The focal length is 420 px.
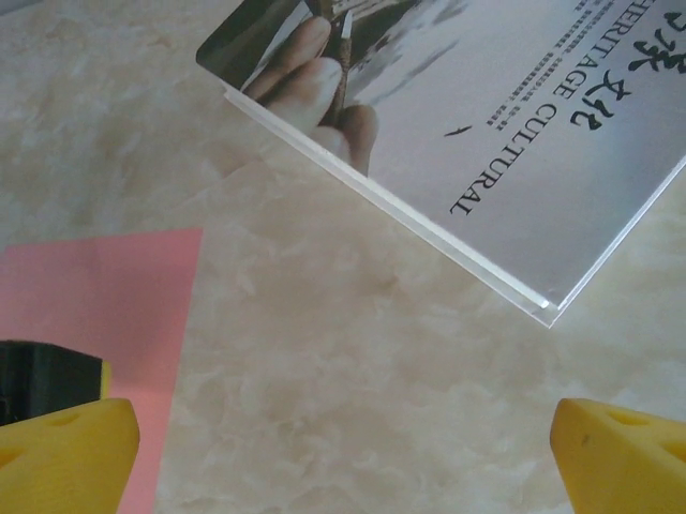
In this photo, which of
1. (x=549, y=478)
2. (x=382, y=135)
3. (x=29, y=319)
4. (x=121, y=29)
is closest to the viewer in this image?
(x=549, y=478)

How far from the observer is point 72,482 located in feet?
0.24

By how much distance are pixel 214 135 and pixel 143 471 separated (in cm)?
22.5

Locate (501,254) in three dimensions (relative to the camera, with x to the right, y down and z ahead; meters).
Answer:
(0.065, -0.003, 0.173)

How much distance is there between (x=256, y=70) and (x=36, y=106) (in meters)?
0.28

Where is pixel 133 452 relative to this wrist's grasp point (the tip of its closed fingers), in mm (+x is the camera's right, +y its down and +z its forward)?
(-48, 7, 0)

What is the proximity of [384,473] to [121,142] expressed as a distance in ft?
1.03

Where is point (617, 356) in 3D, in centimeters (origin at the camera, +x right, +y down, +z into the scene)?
(12.0, 4.1, 18.2)

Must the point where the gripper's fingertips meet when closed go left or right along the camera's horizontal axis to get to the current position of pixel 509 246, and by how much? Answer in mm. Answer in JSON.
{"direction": "right", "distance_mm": 68}

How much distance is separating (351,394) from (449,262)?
0.09 meters

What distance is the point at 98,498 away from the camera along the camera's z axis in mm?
80

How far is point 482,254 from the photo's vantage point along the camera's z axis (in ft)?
0.57

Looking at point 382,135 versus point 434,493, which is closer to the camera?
point 434,493

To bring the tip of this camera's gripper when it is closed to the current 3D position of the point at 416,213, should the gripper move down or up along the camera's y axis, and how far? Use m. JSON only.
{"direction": "up", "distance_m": 0.057}

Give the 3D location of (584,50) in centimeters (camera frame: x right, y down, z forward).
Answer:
(11.1, -9.7, 19.2)

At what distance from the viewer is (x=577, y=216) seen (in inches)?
6.61

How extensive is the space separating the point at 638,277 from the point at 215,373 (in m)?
0.22

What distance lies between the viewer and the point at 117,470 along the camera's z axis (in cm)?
8.7

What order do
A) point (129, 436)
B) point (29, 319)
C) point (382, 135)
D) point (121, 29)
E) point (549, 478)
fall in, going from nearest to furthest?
point (129, 436), point (549, 478), point (382, 135), point (29, 319), point (121, 29)

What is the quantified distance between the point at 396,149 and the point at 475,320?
0.09m

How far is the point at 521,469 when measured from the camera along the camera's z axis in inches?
7.06

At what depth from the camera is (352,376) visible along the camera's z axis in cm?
21.6

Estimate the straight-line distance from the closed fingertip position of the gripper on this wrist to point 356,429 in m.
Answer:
0.12

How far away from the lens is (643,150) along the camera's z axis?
16.9 centimetres

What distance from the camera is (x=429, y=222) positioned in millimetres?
190

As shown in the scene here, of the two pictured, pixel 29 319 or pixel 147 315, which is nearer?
pixel 147 315

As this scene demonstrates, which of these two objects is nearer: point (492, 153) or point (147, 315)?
point (492, 153)
